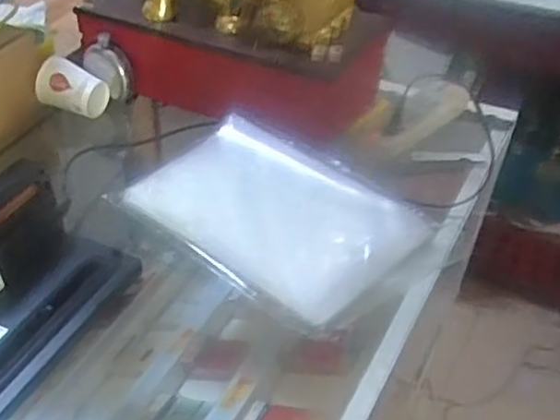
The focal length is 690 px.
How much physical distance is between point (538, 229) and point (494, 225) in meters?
0.096

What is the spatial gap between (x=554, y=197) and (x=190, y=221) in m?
1.198

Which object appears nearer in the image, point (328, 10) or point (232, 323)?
point (328, 10)

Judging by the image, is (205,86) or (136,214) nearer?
(136,214)

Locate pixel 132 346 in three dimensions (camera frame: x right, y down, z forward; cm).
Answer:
(-22.1, 20.4, 100.0)

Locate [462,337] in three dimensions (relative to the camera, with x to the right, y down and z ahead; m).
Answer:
(0.438, 0.319, 1.782)

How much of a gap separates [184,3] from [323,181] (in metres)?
0.311

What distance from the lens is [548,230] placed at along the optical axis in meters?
1.791

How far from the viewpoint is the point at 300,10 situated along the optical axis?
838 mm

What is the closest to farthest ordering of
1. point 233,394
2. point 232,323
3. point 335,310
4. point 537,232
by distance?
point 335,310 < point 233,394 < point 232,323 < point 537,232

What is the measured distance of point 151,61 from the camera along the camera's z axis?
938 millimetres

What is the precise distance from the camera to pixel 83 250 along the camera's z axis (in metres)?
0.764

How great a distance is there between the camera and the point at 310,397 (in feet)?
2.598

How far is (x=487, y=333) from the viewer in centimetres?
179.8

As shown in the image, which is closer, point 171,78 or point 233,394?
point 233,394

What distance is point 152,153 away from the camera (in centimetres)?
99.7

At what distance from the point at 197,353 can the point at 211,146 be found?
26.7 centimetres

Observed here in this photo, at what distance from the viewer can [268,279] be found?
0.732m

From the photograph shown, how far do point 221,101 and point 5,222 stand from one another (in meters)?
0.362

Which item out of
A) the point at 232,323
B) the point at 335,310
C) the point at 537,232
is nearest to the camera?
the point at 335,310

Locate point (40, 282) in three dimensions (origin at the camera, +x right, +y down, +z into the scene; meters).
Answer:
(-0.261, 0.078, 0.721)

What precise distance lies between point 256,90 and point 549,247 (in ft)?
3.808

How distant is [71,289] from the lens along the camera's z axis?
0.700 metres
